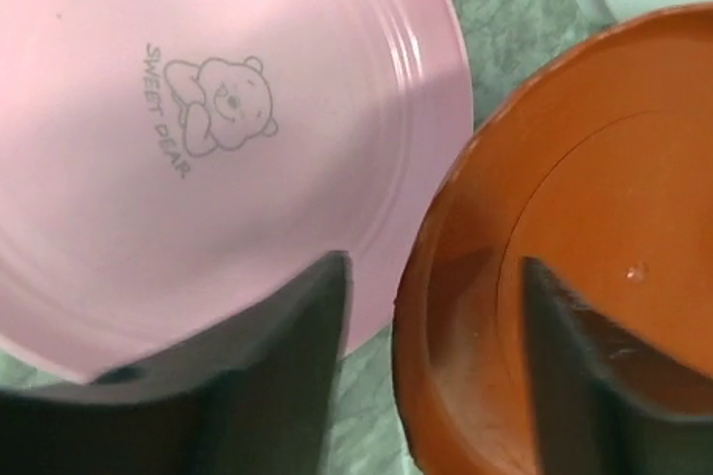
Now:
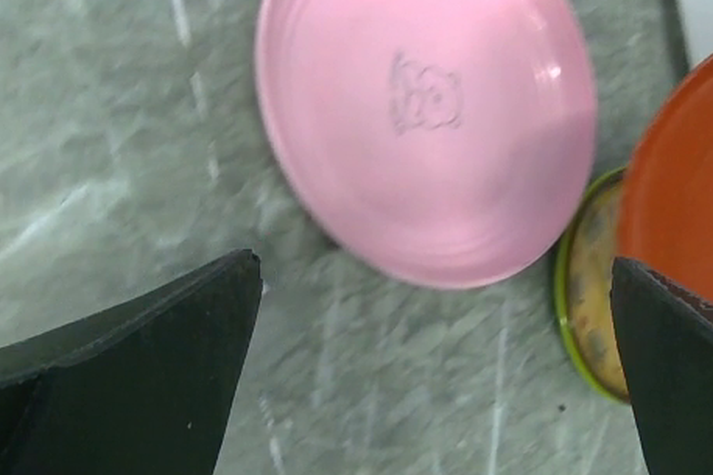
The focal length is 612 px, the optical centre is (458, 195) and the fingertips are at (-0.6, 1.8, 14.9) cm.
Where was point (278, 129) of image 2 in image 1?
out of view
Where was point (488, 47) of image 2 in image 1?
[297, 2]
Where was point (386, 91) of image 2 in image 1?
[146, 112]
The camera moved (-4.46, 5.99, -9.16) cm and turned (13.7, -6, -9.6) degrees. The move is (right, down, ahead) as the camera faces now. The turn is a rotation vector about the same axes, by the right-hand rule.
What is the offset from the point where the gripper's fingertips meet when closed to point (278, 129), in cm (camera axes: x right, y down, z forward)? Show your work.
Match in image 1: out of view, so can't triangulate
Estimated depth ≈ 25.0 cm
Right of the camera = (x - centre x) × depth / focal length = (278 - 458) × 25.0 / 612 = -7.4 cm
Down from the camera = (y - centre y) × depth / focal length = (129 - 195) × 25.0 / 612 = -2.7 cm
Offset = (right, down, depth) - fingertips = (-7.4, -2.7, 25.0) - (-0.6, 1.8, 14.9) = (-6.8, -4.5, 10.1) cm
Would closing now pinch that exact spot? no
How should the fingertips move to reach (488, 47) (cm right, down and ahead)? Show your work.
Match in image 1: (297, 2)
Lens distortion: small
Without the rotation = (297, 2) rotated by (-13.7, 6, 9.6) degrees = (390, 139)
Disparity in x = 390 - 488 = -98 px
Pixels from centre = 390 - 458 = -68 px
Depth = (focal length × move right - pixels from centre × move ahead) / disparity = (612 × (-4.46) - (-68) × (-9.16)) / (-98) = (-2729.52 - 622.88) / (-98) = -3352.4 / (-98) = 34.2 cm
Right of the camera = (x - centre x) × depth / focal length = (488 - 458) × 34.2 / 612 = 1.7 cm
Down from the camera = (y - centre y) × depth / focal length = (47 - 195) × 34.2 / 612 = -8.3 cm
Offset = (right, down, depth) - fingertips = (1.7, -8.3, 34.2) - (-0.6, 1.8, 14.9) = (2.3, -10.1, 19.3) cm
Would closing now pinch that exact spot? no
